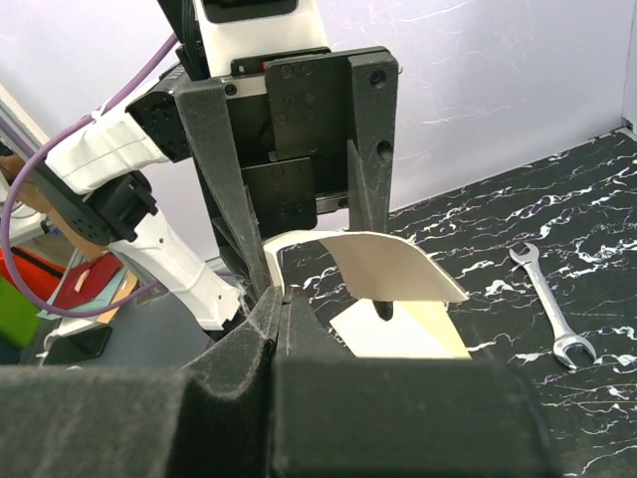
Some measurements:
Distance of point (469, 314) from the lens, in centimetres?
66.6 centimetres
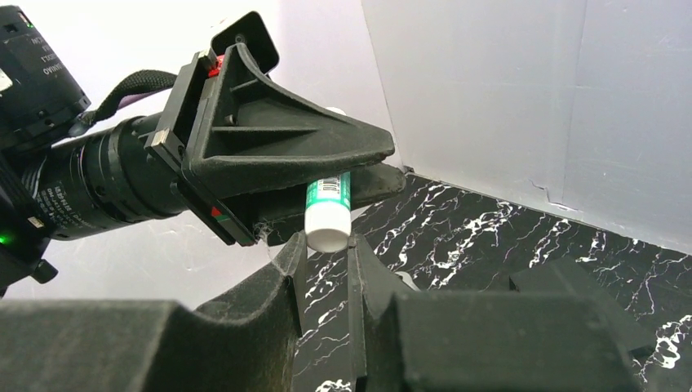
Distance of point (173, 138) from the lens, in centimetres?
14.9 centimetres
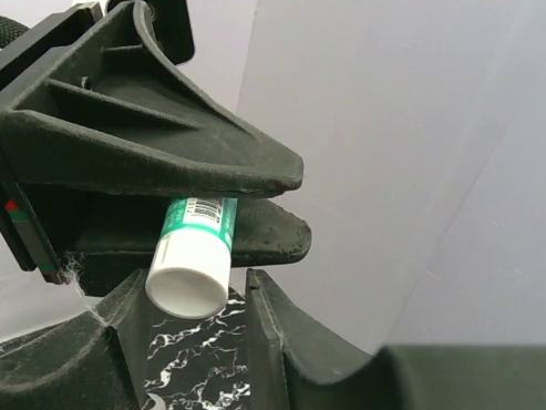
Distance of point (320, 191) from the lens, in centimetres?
78.2 centimetres
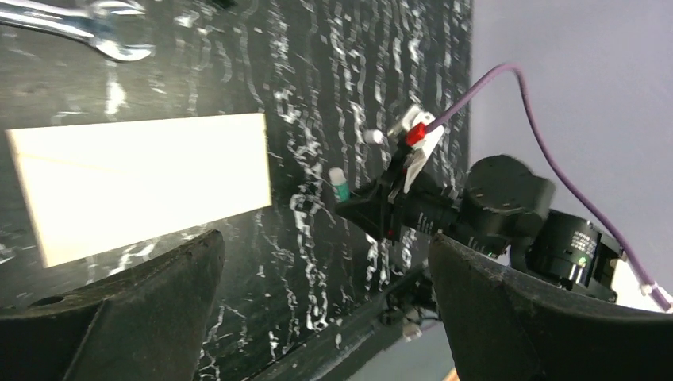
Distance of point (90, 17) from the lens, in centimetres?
26.7 centimetres
